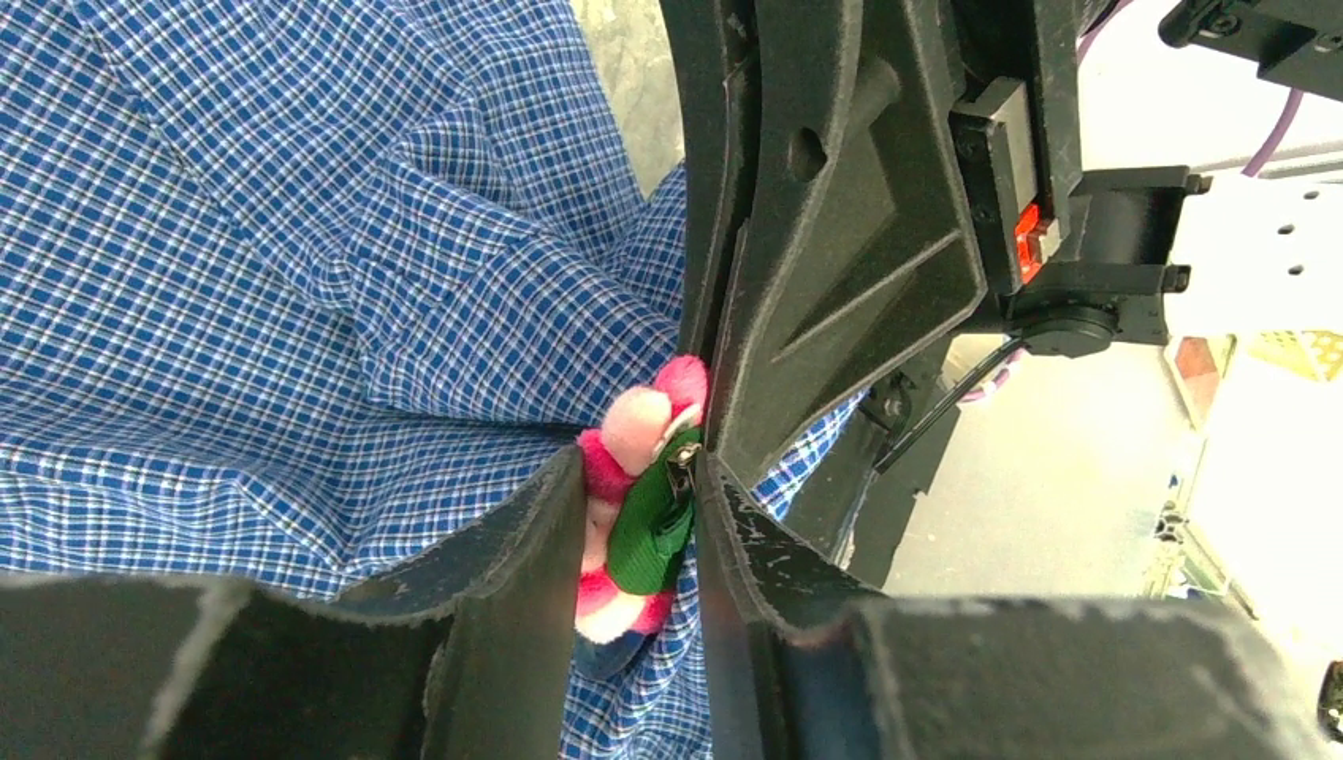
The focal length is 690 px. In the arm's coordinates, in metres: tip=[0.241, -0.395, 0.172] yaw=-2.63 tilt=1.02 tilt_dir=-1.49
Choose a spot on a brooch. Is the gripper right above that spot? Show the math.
Brooch: at (634, 523)
Going straight down, the gripper lands at: (499, 436)
Offset right in the image ≈ -0.003 m
Offset up in the image ≈ -0.012 m
Image right, in the arm's axes = (cos(yaw), sin(yaw)) = (cos(-2.63), sin(-2.63)) = (-0.872, -0.490)
Image up, in the arm's axes = (-sin(yaw), cos(yaw)) = (0.490, -0.872)
Move = offset right * image right + offset up * image up = -0.003 * (-0.872, -0.490) + (-0.012) * (0.490, -0.872) = (-0.003, 0.012) m
Target = tip + move = (0.241, -0.395) + (-0.003, 0.012) = (0.238, -0.383) m
Distance to move = sqrt((-0.003)^2 + 0.012^2) = 0.012 m
Lined up (within 0.02 m)? 0.012 < 0.02, so yes
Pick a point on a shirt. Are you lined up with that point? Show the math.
Shirt: at (238, 285)
Going straight down, the gripper lands at: (499, 436)
Offset right in the image ≈ -0.071 m
Offset up in the image ≈ 0.050 m
Image right, in the arm's axes = (cos(yaw), sin(yaw)) = (cos(-2.63), sin(-2.63)) = (-0.872, -0.490)
Image up, in the arm's axes = (-sin(yaw), cos(yaw)) = (0.490, -0.872)
Move = offset right * image right + offset up * image up = -0.071 * (-0.872, -0.490) + 0.050 * (0.490, -0.872) = (0.086, -0.009) m
Target = tip + move = (0.241, -0.395) + (0.086, -0.009) = (0.327, -0.404) m
Distance to move = sqrt(0.086^2 + (-0.009)^2) = 0.086 m
Lined up (within 0.02 m)? 0.086 >= 0.02, so no
